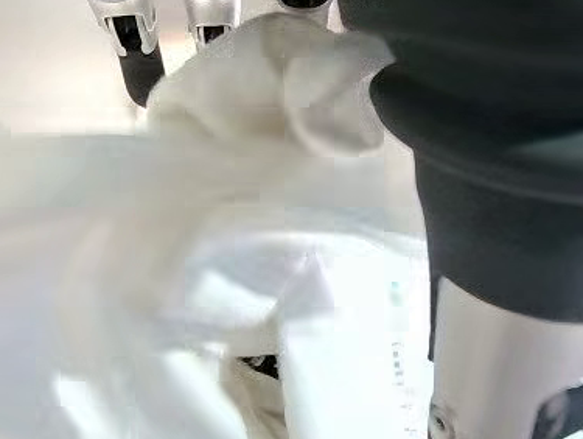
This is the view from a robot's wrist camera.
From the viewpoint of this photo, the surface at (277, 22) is 0.09 meters away.
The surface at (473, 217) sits 0.06 meters from the camera.
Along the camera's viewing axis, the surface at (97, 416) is 0.12 meters out.
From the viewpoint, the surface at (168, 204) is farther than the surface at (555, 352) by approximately 0.04 meters.
